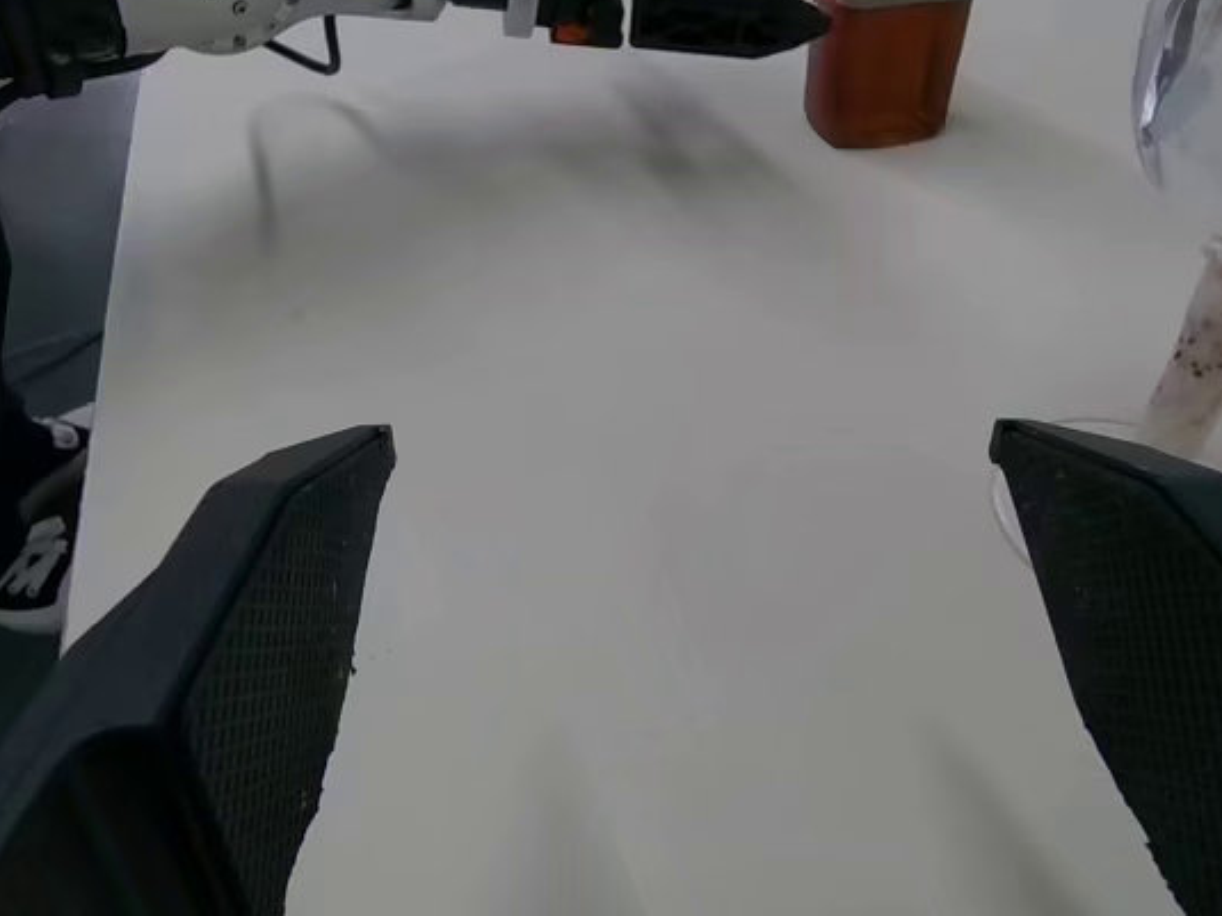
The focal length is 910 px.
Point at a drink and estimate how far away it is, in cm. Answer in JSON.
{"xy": [882, 71], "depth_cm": 33.9}
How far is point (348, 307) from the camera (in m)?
0.301
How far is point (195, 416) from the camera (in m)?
0.268
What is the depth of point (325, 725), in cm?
7.9
